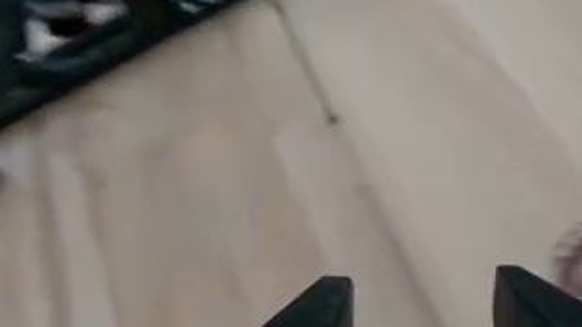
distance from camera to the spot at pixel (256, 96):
65 centimeters
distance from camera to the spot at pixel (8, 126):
77 centimeters
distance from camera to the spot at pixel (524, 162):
33 centimeters
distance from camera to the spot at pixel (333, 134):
58 centimeters
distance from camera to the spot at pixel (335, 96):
41 centimeters
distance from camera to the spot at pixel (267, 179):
58 centimeters
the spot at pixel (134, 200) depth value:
63 centimeters
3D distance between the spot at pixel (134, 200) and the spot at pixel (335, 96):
30 centimeters
